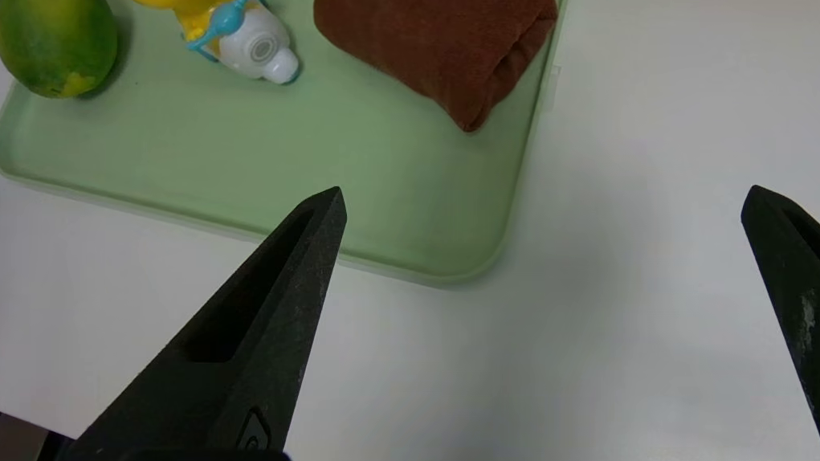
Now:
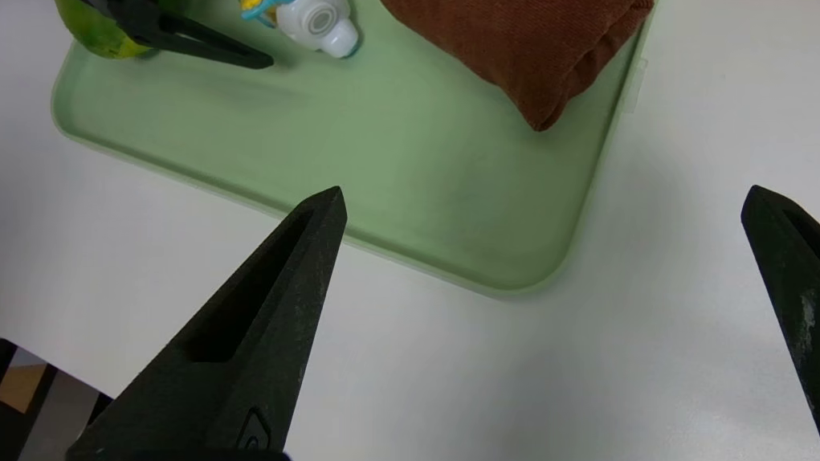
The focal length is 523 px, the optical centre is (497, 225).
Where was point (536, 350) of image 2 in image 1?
[482, 332]
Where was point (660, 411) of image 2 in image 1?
[597, 374]
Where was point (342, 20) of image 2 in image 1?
[282, 49]
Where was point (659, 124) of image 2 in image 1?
[575, 121]
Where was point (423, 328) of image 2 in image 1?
[375, 324]
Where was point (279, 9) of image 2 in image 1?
[222, 40]
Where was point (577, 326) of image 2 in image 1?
[516, 306]
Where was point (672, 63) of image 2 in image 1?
[581, 69]
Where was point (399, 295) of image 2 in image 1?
[350, 296]
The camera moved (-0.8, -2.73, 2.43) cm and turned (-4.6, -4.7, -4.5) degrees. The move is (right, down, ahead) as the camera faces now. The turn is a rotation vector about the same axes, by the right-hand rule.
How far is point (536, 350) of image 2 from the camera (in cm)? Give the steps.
Match in image 1: (482, 332)
Lens distortion: small
Without the rotation = (482, 332) rotated by (4.6, 4.7, 4.5) degrees = (518, 289)
Shift in y = 289 - 350 = -61 px
Pixels from centre = 289 - 225 = 64 px
Depth = (focal length · move down - pixels from centre · move ahead) / shift = (523 · (-2.73) - 64 · 2.43) / (-61) = (-1427.79 - 155.52) / (-61) = -1583.31 / (-61) = 26.0 cm
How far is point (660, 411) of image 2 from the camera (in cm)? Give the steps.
Match in image 1: (597, 374)
Lens distortion: small
Without the rotation = (597, 374) rotated by (4.6, 4.7, 4.5) degrees = (629, 341)
Shift in y = 341 - 411 = -70 px
Pixels from centre = 341 - 225 = 116 px
Depth = (focal length · move down - pixels from centre · move ahead) / shift = (523 · (-2.73) - 116 · 2.43) / (-70) = (-1427.79 - 281.88) / (-70) = -1709.67 / (-70) = 24.4 cm
